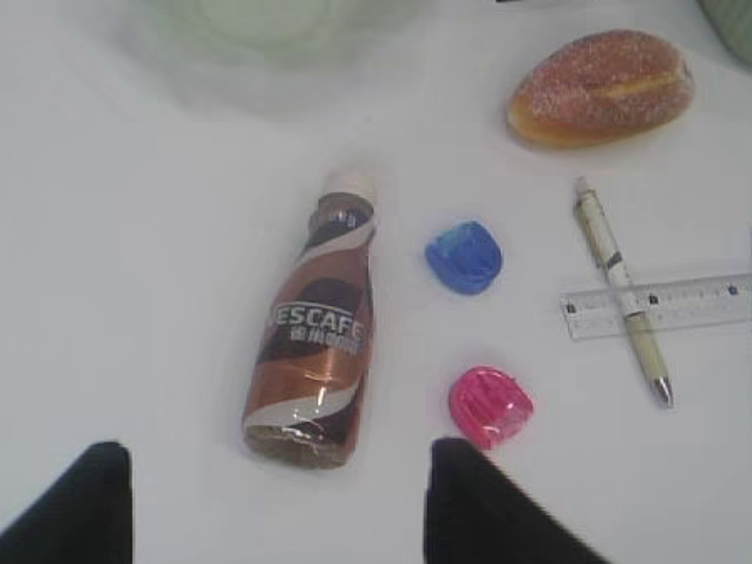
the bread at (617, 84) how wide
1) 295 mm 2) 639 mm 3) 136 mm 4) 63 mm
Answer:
4
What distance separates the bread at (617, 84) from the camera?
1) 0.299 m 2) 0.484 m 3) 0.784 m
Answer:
2
